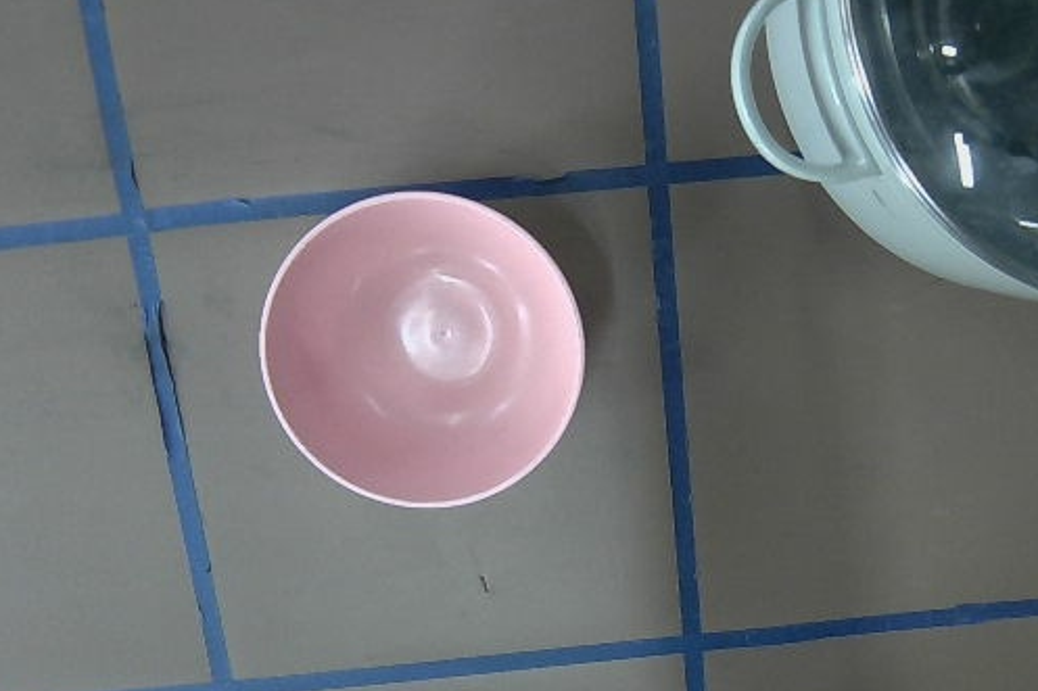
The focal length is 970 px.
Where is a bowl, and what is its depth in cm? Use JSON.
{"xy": [422, 347], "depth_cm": 44.8}
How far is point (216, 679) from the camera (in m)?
0.49
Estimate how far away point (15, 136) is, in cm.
42.9
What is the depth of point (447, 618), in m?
0.49
